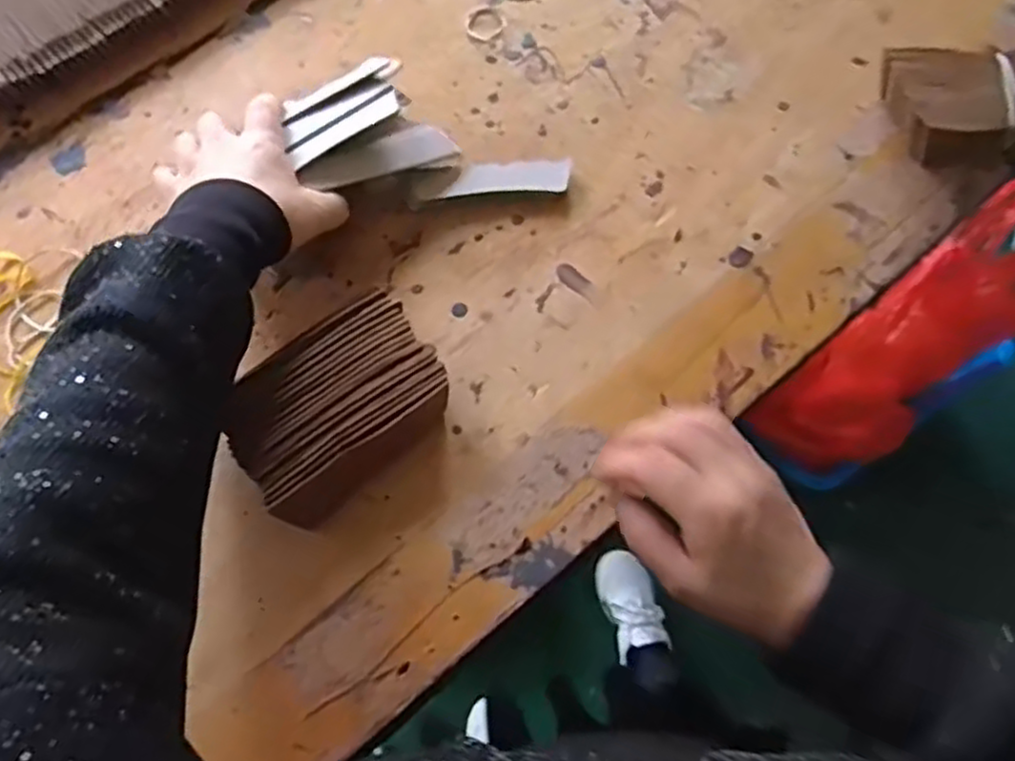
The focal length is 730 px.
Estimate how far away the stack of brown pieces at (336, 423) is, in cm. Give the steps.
Edges: (251, 480), (430, 345)
Actual size: about 13.4 cm
Size in pixels = sqrt((430 - 251)^2 + (480 - 345)^2) = 224 px
Distance = focal length * actual size / size in pixels = 730 * 13.4 / 224 = 43.7 cm
